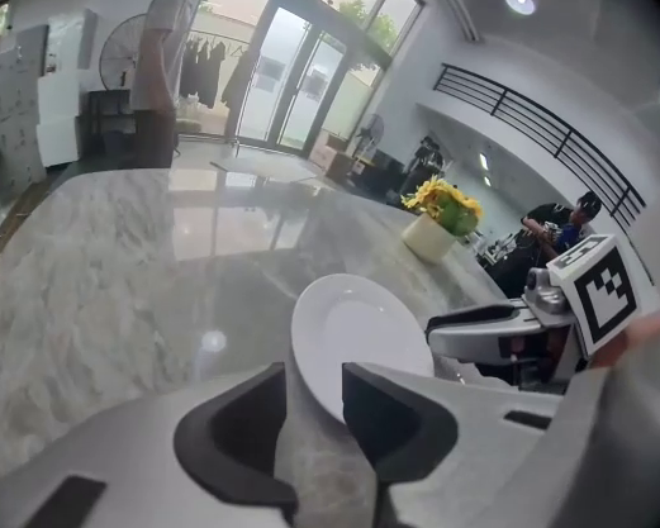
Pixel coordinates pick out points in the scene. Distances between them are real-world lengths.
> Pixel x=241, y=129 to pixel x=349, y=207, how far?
334.2 cm.
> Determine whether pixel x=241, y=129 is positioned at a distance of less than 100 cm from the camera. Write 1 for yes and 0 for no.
0
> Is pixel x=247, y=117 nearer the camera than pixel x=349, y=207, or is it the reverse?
Pixel x=349, y=207.
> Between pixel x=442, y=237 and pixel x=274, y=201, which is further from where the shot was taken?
Pixel x=442, y=237.
